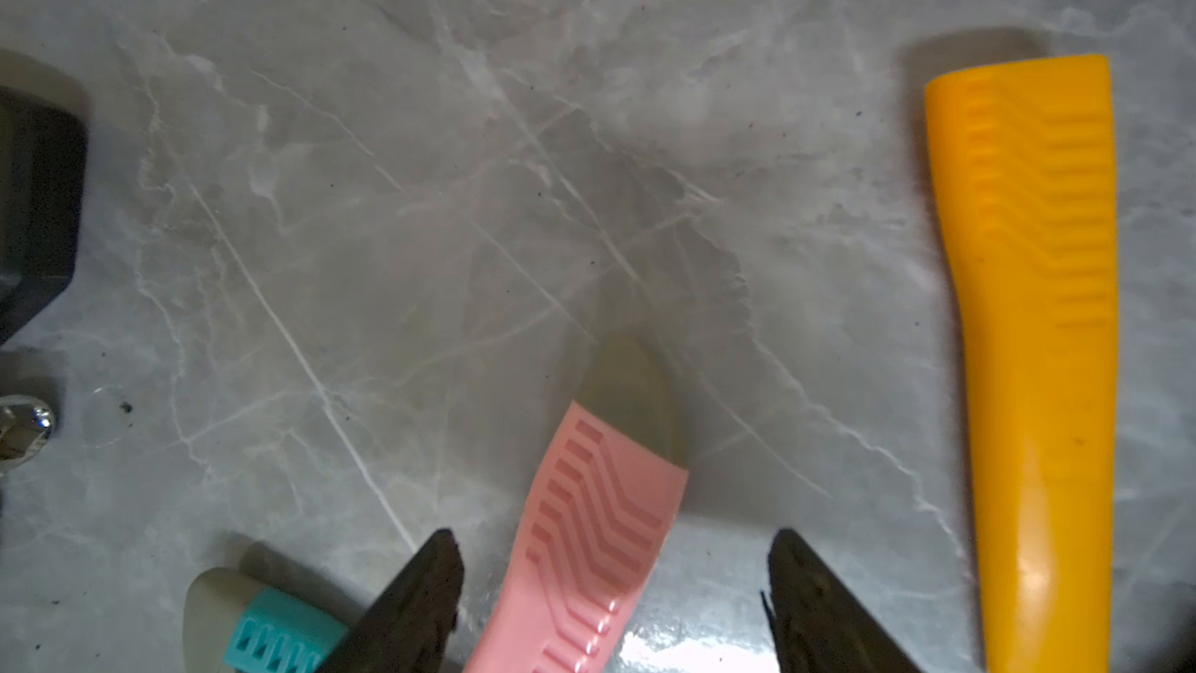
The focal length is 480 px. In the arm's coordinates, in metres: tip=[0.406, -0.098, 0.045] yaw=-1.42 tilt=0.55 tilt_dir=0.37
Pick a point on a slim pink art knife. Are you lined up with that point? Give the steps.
Slim pink art knife: pixel (582, 554)
Going straight down, the gripper lands at: (621, 527)
Offset right in the image ≈ -0.010 m
Offset up in the image ≈ -0.007 m
Image right, in the arm's axes = (cos(yaw), sin(yaw)) = (cos(-1.42), sin(-1.42)) = (0.150, -0.989)
Image up, in the arm's axes = (-sin(yaw), cos(yaw)) = (0.989, 0.150)
Move = offset right × image right + offset up × image up = -0.010 × (0.150, -0.989) + (-0.007) × (0.989, 0.150) = (-0.008, 0.009) m
Goal = tip + move = (0.406, -0.098) + (-0.008, 0.009) = (0.398, -0.089) m
Length of the move = √((-0.008)² + 0.009²) = 0.012 m
Lined up (within 0.02 m)? 0.012 < 0.02, so yes
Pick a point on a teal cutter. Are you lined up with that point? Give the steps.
Teal cutter: pixel (266, 636)
Going straight down, the gripper lands at: (621, 527)
Offset right in the image ≈ -0.097 m
Offset up in the image ≈ -0.035 m
Image right, in the arm's axes = (cos(yaw), sin(yaw)) = (cos(-1.42), sin(-1.42)) = (0.150, -0.989)
Image up, in the arm's axes = (-sin(yaw), cos(yaw)) = (0.989, 0.150)
Move = offset right × image right + offset up × image up = -0.097 × (0.150, -0.989) + (-0.035) × (0.989, 0.150) = (-0.049, 0.091) m
Goal = tip + move = (0.406, -0.098) + (-0.049, 0.091) = (0.357, -0.007) m
Length of the move = √((-0.049)² + 0.091²) = 0.103 m
Lined up (within 0.02 m)? 0.103 ≥ 0.02, so no
